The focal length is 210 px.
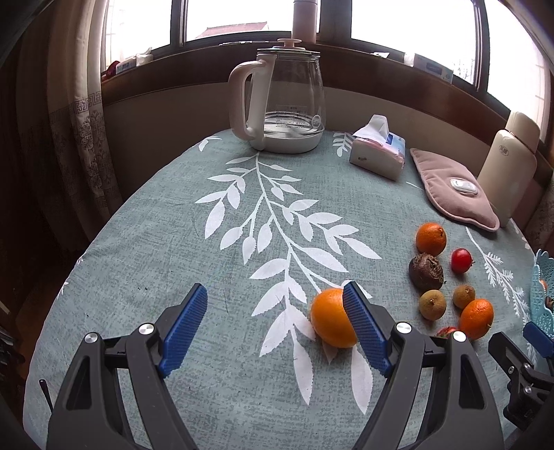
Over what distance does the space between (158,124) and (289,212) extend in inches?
24.40

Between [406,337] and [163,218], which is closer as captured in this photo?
[406,337]

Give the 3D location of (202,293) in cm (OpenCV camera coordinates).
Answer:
(-4.0, 3.6, 11.0)

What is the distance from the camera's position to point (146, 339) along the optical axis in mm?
63

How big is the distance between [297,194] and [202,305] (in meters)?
0.185

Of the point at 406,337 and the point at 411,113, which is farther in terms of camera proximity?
the point at 411,113

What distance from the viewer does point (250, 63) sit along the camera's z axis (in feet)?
0.781

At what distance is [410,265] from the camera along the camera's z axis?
0.586 feet

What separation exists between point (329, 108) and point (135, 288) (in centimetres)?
54.6

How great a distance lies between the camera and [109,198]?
67.9 cm

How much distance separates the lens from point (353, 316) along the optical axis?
0.098 metres

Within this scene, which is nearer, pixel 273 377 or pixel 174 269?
pixel 273 377

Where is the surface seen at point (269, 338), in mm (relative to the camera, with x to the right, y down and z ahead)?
(-4, 79, 140)

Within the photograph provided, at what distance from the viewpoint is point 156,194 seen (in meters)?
0.238

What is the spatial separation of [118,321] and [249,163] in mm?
267

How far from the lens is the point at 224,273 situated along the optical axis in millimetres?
177

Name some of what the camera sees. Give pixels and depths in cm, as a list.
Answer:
- oval orange (331, 318): 12.3 cm

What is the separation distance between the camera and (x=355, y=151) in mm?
323
